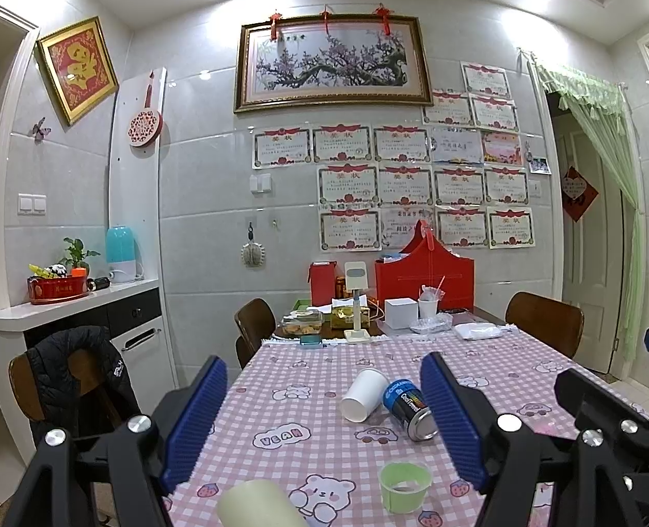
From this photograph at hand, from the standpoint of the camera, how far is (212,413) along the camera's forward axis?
0.097m

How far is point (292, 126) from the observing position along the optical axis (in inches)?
55.25

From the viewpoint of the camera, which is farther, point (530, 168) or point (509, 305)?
point (530, 168)

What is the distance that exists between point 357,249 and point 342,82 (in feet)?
2.682

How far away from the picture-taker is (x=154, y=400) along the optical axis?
128.3 centimetres

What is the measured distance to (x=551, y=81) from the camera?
126.6cm

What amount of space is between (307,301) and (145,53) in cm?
177.7

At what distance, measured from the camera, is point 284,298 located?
1.468 meters

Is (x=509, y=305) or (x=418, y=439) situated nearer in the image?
(x=418, y=439)

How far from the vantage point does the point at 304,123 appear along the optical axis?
4.591 feet

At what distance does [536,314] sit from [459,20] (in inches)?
63.16

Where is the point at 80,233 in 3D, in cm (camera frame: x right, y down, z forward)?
(-119.6, -16.3, 122.2)

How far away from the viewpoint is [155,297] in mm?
1428

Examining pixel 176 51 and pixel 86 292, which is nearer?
pixel 86 292

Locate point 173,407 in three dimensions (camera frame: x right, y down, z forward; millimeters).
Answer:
(-46, 43, 81)

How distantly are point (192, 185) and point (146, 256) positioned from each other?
439 millimetres

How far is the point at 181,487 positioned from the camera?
1.022 ft

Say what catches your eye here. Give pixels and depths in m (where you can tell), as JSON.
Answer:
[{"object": "white paper cup", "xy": [362, 394], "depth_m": 0.499}, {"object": "small green cup", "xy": [405, 487]}, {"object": "blue can", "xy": [409, 409], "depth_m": 0.429}, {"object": "pink checked tablecloth", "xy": [298, 384], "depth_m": 0.647}, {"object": "black jacket", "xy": [54, 369], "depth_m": 0.616}]
